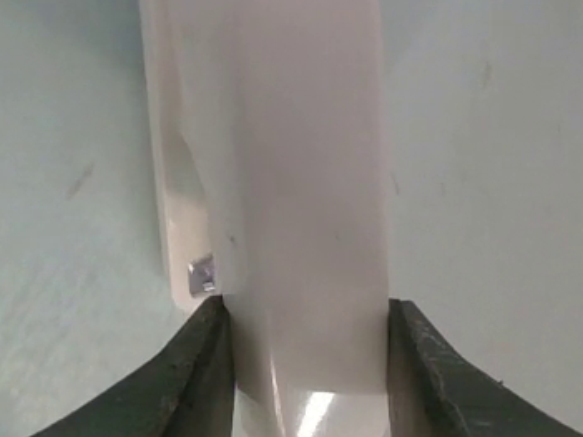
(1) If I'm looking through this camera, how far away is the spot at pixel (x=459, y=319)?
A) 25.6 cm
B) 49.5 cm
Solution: A) 25.6 cm
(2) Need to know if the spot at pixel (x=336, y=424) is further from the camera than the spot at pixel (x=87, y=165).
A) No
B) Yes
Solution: A) No
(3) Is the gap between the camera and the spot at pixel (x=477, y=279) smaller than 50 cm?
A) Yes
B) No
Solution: A) Yes
